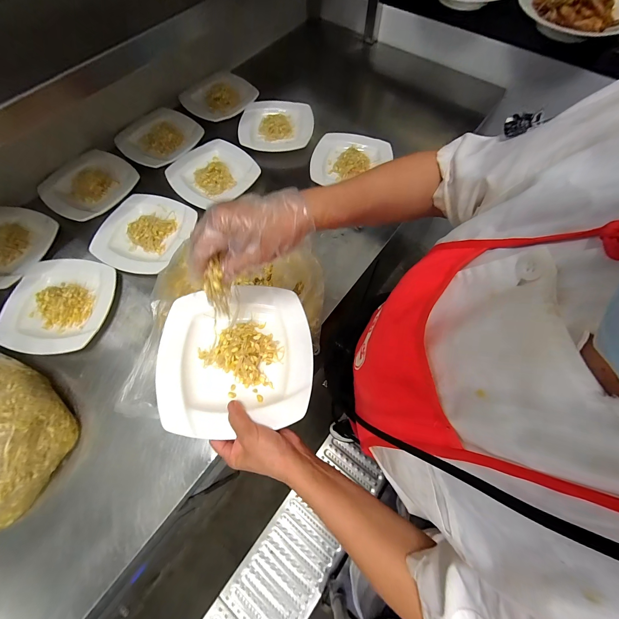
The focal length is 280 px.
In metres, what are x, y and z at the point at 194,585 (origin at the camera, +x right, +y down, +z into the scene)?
(-0.394, 0.944, 0.956)

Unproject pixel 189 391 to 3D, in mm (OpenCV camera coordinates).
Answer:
(-159, 108, 371)

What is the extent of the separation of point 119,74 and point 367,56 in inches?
28.45

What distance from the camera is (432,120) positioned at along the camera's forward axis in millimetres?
930

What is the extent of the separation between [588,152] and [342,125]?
1.036 metres

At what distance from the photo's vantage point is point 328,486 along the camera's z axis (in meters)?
0.321

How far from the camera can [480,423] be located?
0.183 metres

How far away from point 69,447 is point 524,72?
1358mm

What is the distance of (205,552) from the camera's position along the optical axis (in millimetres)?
991

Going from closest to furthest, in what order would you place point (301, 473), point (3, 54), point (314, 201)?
point (314, 201), point (301, 473), point (3, 54)

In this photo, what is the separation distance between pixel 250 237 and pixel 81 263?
522 millimetres

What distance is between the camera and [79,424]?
483 millimetres

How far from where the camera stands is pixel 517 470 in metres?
0.170

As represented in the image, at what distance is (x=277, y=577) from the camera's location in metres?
0.967

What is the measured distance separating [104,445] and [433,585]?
0.520 metres

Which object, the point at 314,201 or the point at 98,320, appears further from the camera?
the point at 98,320

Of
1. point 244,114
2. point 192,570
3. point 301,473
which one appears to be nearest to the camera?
point 301,473

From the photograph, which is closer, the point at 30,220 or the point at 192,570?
the point at 30,220

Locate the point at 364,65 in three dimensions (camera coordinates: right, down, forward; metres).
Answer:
(0.179, -0.790, 0.905)

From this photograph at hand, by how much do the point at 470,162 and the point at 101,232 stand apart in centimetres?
68.7

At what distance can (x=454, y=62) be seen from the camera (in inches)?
32.70

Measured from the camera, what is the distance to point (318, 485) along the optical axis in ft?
1.037

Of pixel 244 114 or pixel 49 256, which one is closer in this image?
pixel 49 256
